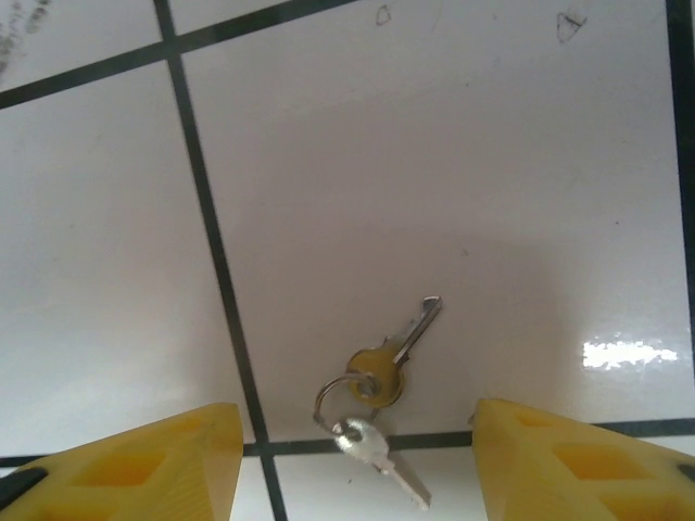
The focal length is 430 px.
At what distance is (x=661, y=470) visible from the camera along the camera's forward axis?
61mm

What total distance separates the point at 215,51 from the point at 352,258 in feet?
0.181

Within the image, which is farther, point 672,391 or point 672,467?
point 672,391

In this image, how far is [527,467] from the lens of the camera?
0.067 meters

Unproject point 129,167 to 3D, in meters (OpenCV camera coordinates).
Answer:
(-0.053, -0.024, 0.104)

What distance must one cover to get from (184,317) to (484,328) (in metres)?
0.073

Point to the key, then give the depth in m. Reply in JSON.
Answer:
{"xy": [396, 348], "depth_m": 0.097}

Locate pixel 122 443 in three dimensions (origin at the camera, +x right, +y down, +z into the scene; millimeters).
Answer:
(-38, 30, 72)

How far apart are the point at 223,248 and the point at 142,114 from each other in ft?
0.121

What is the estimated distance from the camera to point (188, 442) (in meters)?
0.072

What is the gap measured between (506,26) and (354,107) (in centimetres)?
3.3

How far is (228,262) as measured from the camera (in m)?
0.103

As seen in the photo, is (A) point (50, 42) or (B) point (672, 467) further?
(A) point (50, 42)

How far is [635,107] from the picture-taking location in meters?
0.080

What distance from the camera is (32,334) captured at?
4.72 inches

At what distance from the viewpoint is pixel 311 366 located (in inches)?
4.06

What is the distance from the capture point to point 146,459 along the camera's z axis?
0.071 m

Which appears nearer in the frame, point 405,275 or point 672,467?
point 672,467
